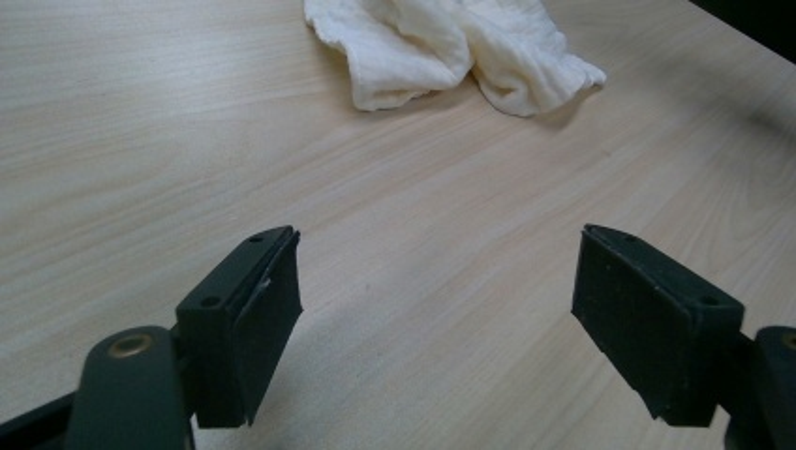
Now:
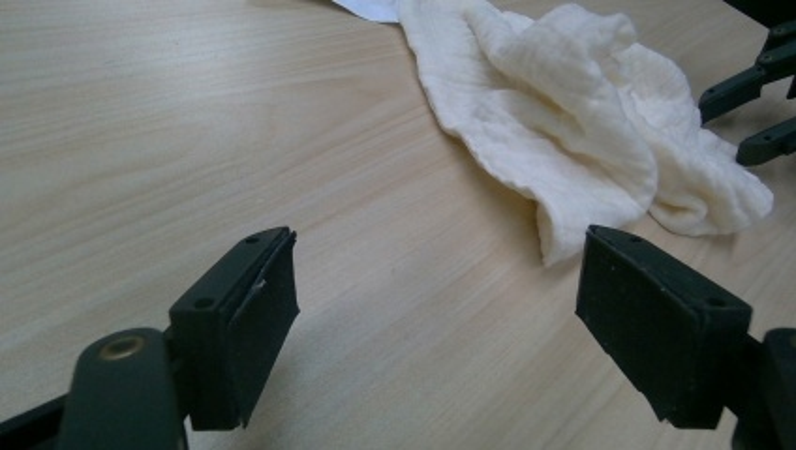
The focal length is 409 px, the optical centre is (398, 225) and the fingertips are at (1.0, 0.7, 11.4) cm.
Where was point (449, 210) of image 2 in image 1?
[426, 224]
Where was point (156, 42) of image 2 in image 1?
[131, 59]
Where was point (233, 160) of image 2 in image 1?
[207, 177]
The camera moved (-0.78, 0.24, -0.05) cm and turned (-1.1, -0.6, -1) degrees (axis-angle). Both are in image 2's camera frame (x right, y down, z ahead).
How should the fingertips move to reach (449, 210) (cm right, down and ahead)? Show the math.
Same point in image 1: (426, 224)
Lens distortion: small
With the camera's turn undone = (426, 224) rotated by (1.1, 0.6, 1) degrees = (430, 217)
Parallax in x = 430 - 449 = -19 px
Pixels from centre = 430 - 398 = 32 px
Depth = (focal length × move right - pixels from centre × move ahead) / parallax = (409 × (-0.78) - 32 × (-0.05)) / (-19) = (-319.02 - (-1.6)) / (-19) = -317.42 / (-19) = 16.7 cm
Right of the camera = (x - centre x) × depth / focal length = (449 - 398) × 16.7 / 409 = 2.1 cm
Down from the camera = (y - centre y) × depth / focal length = (210 - 225) × 16.7 / 409 = -0.6 cm
Offset = (right, down, depth) - fingertips = (2.1, -0.6, 16.7) - (1.0, 0.7, 11.4) = (1.1, -1.3, 5.3) cm
Is that point where the fingertips would close? no
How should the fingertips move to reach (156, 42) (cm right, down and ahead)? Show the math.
Same point in image 1: (131, 59)
Lens distortion: small
With the camera's turn undone = (131, 59) rotated by (1.1, 0.6, 1) degrees = (138, 46)
Parallax in x = 138 - 156 = -18 px
Pixels from centre = 138 - 398 = -260 px
Depth = (focal length × move right - pixels from centre × move ahead) / parallax = (409 × (-0.78) - (-260) × (-0.05)) / (-18) = (-319.02 - 13) / (-18) = -332.02 / (-18) = 18.4 cm
Right of the camera ≈ -11.0 cm
Down from the camera ≈ -8.4 cm
Offset = (right, down, depth) - fingertips = (-11.0, -8.4, 18.4) - (1.0, 0.7, 11.4) = (-12.0, -9.1, 7.0) cm
Is that point where the fingertips would close? no
